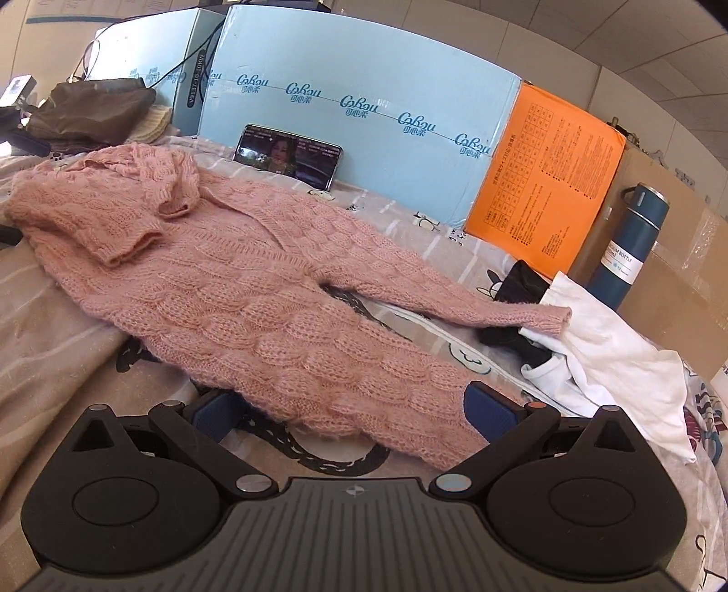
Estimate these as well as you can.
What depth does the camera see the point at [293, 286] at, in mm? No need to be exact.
approx. 204mm
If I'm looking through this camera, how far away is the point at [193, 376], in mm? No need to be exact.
approx. 134mm
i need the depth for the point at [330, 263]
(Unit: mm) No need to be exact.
approx. 253mm
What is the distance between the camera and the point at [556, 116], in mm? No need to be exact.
approx. 401mm
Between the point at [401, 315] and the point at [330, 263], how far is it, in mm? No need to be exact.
approx. 65mm
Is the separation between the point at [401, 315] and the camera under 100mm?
no
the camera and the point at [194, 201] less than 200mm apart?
no
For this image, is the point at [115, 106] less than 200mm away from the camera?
no
